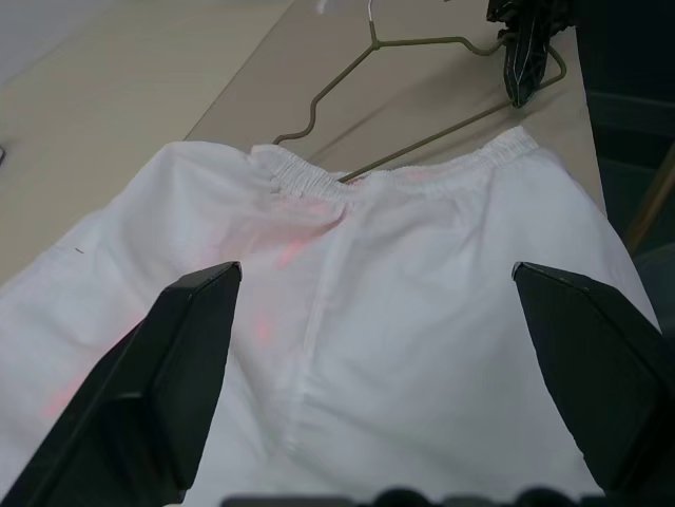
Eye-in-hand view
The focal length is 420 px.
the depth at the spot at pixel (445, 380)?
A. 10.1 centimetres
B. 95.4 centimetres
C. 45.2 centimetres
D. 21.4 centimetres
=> D
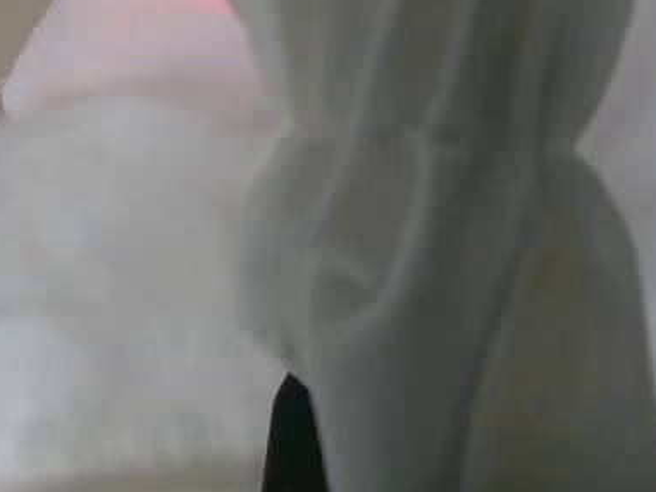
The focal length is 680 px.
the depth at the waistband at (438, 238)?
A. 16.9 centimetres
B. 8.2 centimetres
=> B
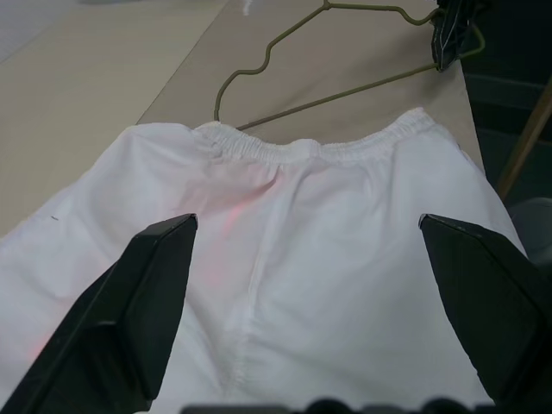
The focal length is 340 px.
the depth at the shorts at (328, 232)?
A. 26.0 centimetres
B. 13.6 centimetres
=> A
